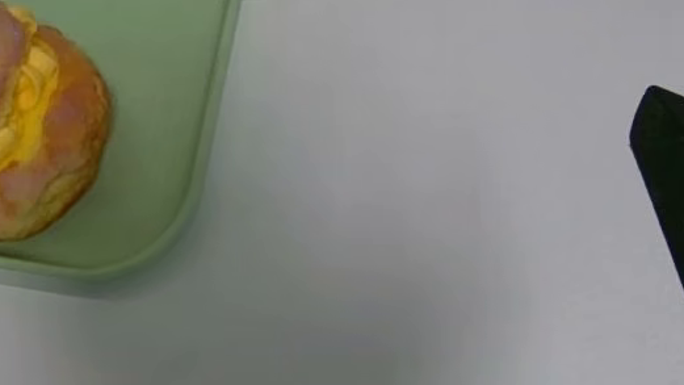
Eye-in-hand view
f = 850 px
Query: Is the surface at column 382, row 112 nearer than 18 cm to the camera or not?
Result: nope
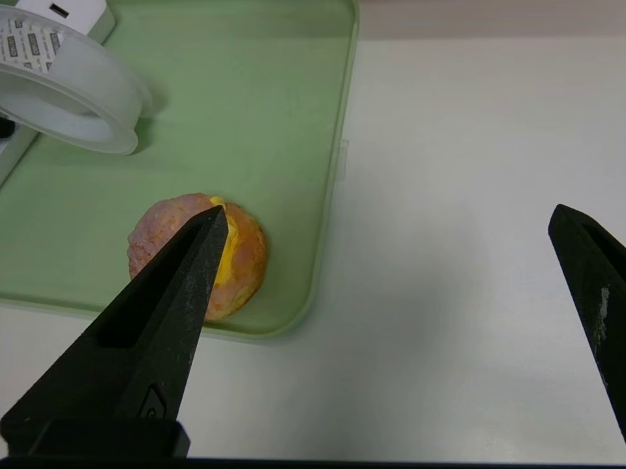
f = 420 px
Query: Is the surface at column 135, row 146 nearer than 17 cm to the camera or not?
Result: nope
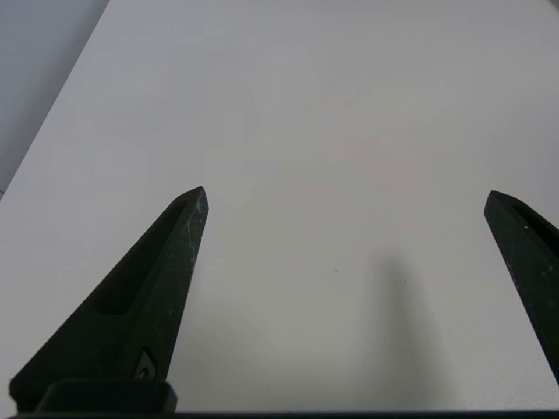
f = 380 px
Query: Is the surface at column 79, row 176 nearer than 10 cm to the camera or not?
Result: nope
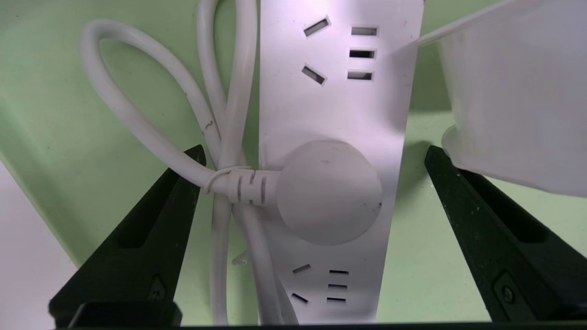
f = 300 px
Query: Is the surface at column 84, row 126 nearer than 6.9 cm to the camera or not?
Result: nope
